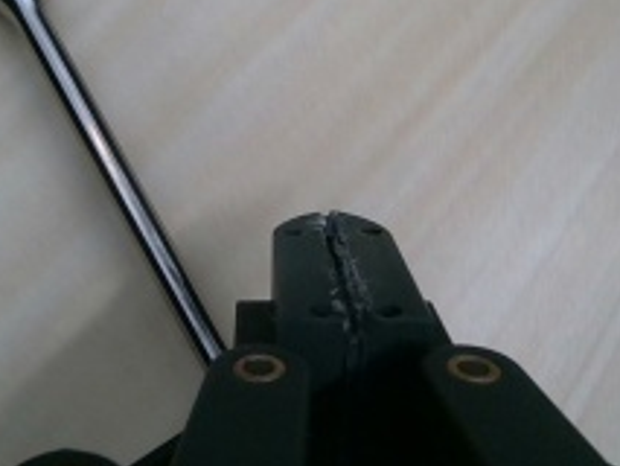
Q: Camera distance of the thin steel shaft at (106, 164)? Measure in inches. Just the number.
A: 5.1
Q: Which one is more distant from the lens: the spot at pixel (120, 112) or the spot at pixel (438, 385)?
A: spot at pixel (120, 112)
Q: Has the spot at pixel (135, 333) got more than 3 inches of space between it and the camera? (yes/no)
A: Yes.
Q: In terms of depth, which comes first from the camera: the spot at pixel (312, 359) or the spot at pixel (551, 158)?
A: spot at pixel (312, 359)
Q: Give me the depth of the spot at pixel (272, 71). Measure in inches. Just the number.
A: 5.8
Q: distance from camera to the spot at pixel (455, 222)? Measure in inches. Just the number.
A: 5.8
